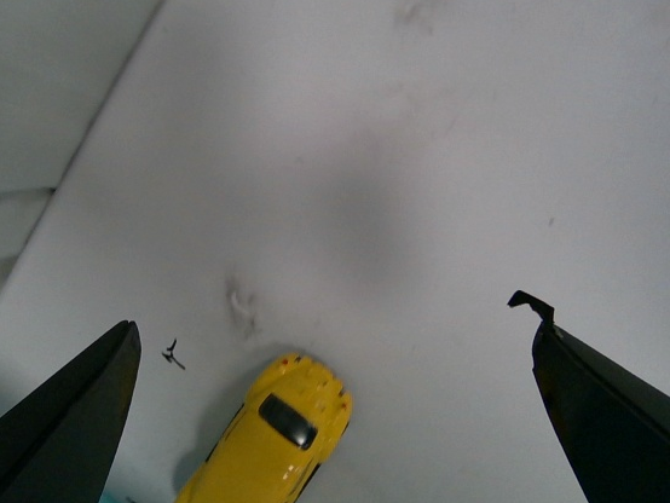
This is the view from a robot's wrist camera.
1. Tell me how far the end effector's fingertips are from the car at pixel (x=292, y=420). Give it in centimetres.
About 11.9 cm.
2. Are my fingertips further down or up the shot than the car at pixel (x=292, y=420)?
Up.
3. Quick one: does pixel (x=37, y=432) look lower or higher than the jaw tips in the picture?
Lower.
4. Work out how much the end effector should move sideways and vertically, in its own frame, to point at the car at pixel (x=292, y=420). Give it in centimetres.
Left: 0.5 cm, then down: 10.5 cm.
